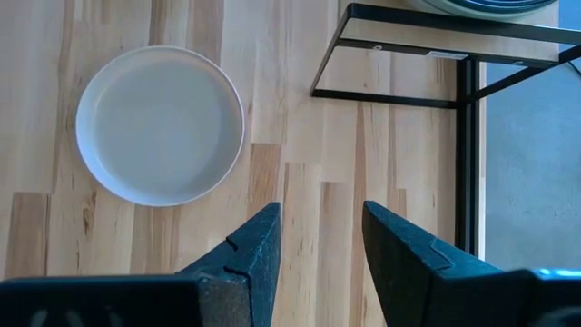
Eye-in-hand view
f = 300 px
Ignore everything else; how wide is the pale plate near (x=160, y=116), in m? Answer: 0.187 meters
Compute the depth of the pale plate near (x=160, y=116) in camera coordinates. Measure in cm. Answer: 35.5 centimeters
